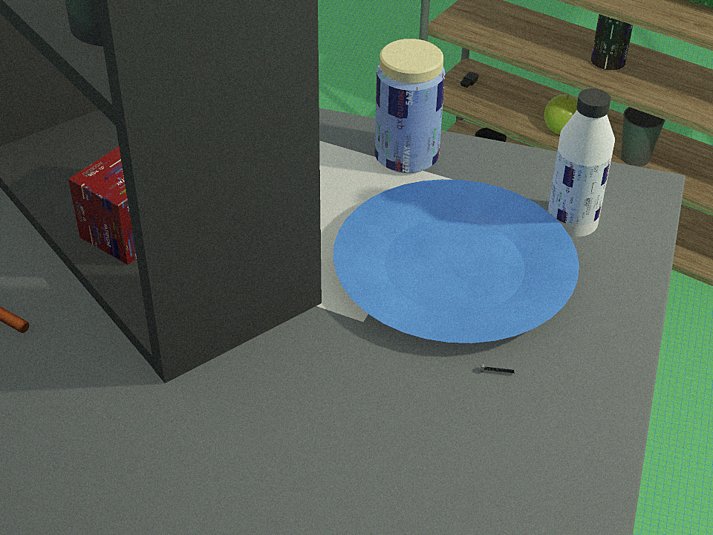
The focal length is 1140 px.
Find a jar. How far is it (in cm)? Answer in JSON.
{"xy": [408, 105], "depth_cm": 114.9}
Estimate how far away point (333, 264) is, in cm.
110.6
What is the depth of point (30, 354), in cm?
101.3
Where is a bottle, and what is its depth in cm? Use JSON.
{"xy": [582, 165], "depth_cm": 108.2}
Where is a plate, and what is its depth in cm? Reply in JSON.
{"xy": [456, 261], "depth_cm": 110.5}
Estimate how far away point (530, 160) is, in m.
1.234
